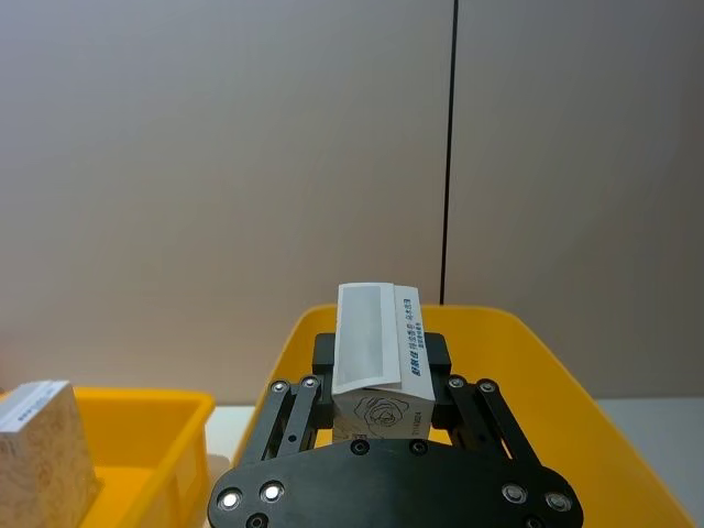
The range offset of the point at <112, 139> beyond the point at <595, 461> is 14 centimeters.
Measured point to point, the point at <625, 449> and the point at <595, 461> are 3 centimeters apart.
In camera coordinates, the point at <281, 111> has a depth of 40 centimeters.
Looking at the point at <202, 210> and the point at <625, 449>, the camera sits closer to the point at <625, 449>.
